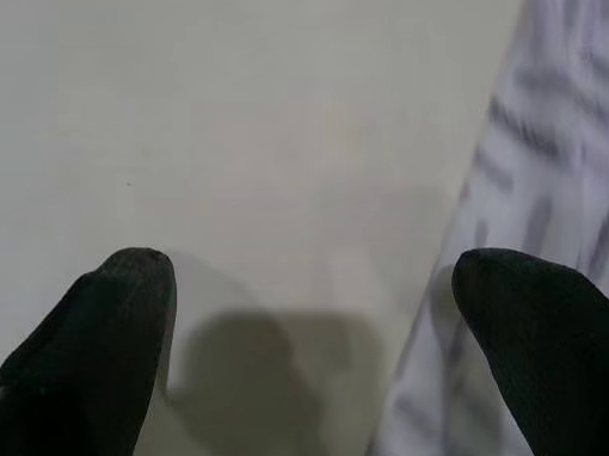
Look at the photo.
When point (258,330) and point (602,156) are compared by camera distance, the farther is point (602,156).
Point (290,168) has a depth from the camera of 12 centimeters.
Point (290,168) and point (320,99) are 2 centimeters apart.
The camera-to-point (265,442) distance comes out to 10 centimeters.
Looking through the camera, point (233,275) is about 11 centimeters away.
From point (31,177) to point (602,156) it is 15 centimeters.
